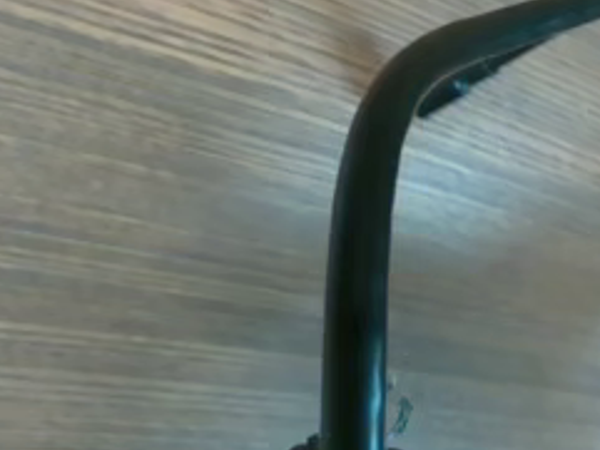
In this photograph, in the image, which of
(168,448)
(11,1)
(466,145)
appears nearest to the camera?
(11,1)

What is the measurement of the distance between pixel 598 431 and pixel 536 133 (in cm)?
14.0

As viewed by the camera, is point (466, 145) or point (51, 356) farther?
point (466, 145)

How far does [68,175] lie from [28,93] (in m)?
0.02

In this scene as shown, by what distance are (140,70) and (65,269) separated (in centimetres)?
5.8

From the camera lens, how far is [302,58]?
0.24 meters

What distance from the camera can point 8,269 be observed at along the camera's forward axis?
0.22 metres

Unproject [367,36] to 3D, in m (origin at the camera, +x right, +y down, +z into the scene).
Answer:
(0.021, -0.060, 0.252)

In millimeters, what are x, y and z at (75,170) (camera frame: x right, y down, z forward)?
(-60, -15, 220)

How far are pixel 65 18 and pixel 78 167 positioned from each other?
3.9cm

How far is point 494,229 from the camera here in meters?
0.29

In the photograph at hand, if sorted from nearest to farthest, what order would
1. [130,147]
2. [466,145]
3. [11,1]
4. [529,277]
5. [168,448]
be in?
[11,1] < [130,147] < [168,448] < [466,145] < [529,277]

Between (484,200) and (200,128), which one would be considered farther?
(484,200)

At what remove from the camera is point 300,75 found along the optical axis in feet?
0.80

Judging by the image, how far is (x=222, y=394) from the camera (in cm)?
25.4

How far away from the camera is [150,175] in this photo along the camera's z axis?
0.23m

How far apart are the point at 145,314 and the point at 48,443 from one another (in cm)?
4.4

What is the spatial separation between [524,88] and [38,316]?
18.0cm

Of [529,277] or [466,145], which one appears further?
[529,277]

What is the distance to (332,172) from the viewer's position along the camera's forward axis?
0.26 metres

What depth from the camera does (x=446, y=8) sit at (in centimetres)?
26.4

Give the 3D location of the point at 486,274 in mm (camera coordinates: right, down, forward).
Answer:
(69, 18, 296)

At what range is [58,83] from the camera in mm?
213
